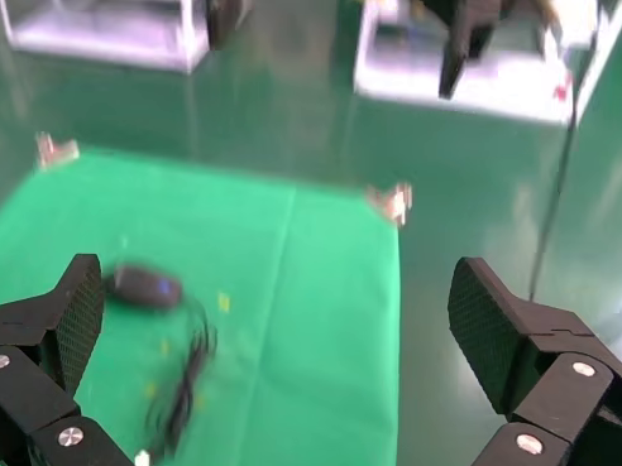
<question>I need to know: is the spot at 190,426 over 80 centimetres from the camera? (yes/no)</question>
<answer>No</answer>
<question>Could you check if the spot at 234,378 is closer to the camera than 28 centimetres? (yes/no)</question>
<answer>No</answer>
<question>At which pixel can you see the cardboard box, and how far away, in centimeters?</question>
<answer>I can't see the cardboard box here.</answer>
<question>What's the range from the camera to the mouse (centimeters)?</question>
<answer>Approximately 63.5 centimetres.</answer>
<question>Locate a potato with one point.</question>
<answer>I can't tell, because I don't see any potato.</answer>
